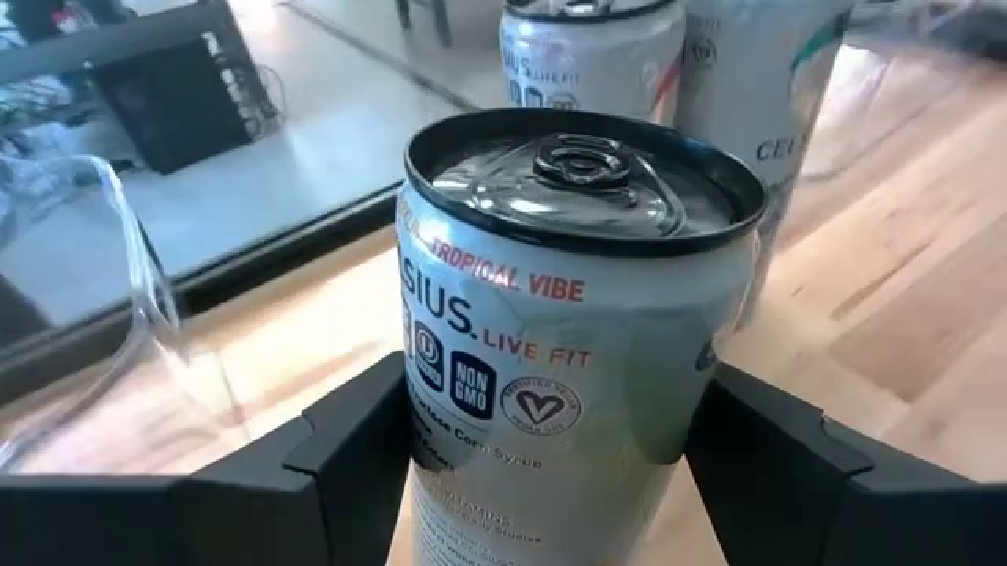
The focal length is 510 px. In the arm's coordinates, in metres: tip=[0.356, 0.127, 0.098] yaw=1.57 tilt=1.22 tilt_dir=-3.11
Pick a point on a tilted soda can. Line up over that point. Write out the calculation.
Tilted soda can: at (575, 315)
Where the gripper would land: (554, 376)
Gap right in the image ≈ 0.002 m
Gap up in the image ≈ -0.028 m (measured parallel to the ground, though from here the point appears above the landing spot)
Image right, in the arm's axes = (cos(yaw), sin(yaw)) = (cos(1.57), sin(1.57)) = (0.001, 1.000)
Image up, in the arm's axes = (-sin(yaw), cos(yaw)) = (-1.000, 0.001)
Move = gap right × image right + gap up × image up = 0.002 × (0.001, 1.000) + (-0.028) × (-1.000, 0.001) = (0.028, 0.002) m
New position = tip + move = (0.356, 0.127) + (0.028, 0.002) = (0.384, 0.129) m
Distance to move = √(0.028² + 0.002²) = 0.028 m
Already lined up (within 0.02 m)? 0.028 ≥ 0.02, so no
